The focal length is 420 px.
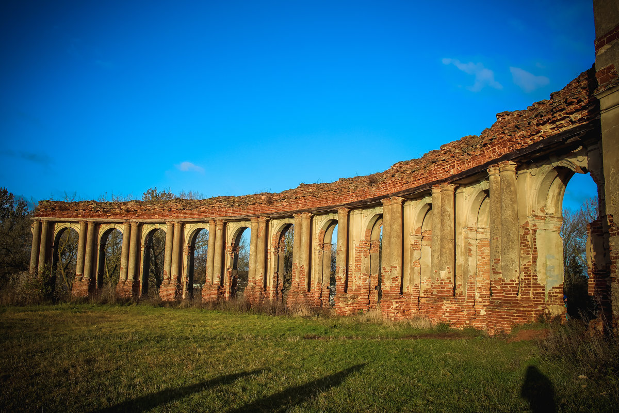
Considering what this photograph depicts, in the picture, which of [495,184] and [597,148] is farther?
[495,184]

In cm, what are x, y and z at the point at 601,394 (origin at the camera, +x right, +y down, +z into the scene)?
(375, 241, 544)

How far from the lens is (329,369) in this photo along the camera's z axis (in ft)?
24.7

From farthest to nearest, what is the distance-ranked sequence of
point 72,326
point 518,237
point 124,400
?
point 72,326, point 518,237, point 124,400

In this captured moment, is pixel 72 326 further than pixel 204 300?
No

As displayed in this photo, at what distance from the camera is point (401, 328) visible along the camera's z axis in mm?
13102

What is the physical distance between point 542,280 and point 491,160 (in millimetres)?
3574

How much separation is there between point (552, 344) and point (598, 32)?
6.41m

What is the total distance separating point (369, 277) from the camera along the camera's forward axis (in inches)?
768

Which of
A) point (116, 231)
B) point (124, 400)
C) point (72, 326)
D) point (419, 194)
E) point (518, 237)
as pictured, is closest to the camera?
point (124, 400)

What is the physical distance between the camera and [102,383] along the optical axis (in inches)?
267

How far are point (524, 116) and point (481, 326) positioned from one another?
613 centimetres

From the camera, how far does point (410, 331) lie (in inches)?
493

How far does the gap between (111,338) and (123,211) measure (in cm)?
1829

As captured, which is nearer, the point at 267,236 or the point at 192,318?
the point at 192,318

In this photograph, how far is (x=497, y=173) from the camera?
12031 millimetres

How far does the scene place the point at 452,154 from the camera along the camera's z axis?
1420cm

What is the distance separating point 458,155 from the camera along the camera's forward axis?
13906mm

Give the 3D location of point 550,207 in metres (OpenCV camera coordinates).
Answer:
(6.43, 0.03, 11.30)

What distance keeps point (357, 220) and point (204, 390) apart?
47.9 ft

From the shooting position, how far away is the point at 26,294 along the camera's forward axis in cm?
2166

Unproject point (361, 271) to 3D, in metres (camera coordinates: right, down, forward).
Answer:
(2.39, 3.01, 19.53)

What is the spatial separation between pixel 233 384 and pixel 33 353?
527 cm
